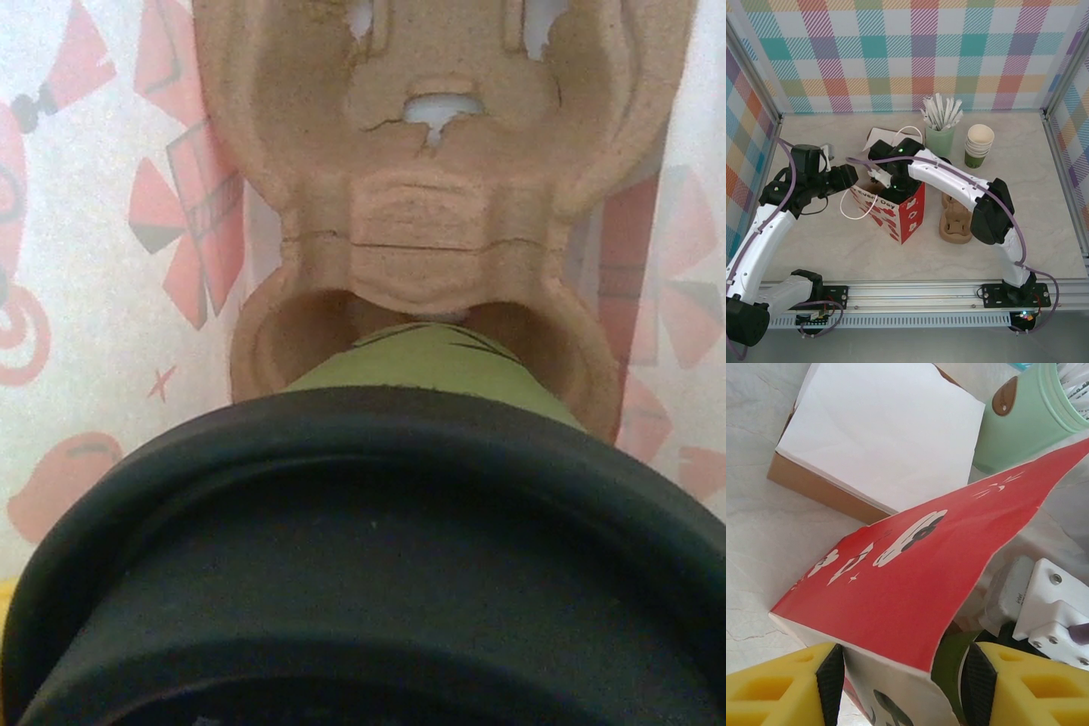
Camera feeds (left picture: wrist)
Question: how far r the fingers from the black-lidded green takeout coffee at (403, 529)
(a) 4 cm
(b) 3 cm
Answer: a

